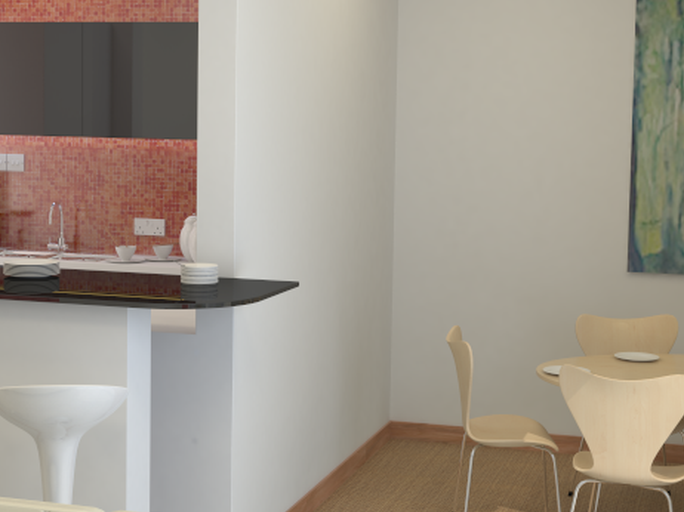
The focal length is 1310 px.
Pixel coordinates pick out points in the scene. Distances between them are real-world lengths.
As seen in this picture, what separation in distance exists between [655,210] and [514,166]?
800 millimetres

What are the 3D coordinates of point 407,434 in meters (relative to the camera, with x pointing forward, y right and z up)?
(7.54, 0.38, -1.02)

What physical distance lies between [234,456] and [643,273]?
2.86m

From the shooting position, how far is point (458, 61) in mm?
7250

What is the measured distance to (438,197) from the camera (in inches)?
290

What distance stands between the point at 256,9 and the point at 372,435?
287cm

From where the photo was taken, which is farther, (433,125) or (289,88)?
(433,125)

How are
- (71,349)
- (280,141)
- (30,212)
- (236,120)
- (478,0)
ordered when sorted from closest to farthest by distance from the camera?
(71,349) → (236,120) → (280,141) → (478,0) → (30,212)

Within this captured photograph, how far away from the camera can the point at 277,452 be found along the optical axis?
5685 millimetres

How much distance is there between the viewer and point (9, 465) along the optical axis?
4.73m

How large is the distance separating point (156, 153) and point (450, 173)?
1.80 m

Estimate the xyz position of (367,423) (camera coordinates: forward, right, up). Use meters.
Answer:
(7.11, 0.14, -0.90)

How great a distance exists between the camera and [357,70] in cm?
659

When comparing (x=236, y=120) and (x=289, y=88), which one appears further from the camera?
(x=289, y=88)

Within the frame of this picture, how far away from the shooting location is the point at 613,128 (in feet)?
23.1

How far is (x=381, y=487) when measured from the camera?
21.6ft

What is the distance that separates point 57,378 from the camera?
464 cm

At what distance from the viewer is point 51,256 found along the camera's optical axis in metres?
7.83

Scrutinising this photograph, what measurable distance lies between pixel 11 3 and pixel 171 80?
1.35 metres

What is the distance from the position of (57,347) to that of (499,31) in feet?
11.5

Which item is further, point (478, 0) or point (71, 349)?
point (478, 0)

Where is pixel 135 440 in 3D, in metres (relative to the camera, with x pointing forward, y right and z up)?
(4.65, -0.73, -0.65)

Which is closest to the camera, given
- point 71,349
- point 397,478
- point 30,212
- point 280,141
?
point 71,349
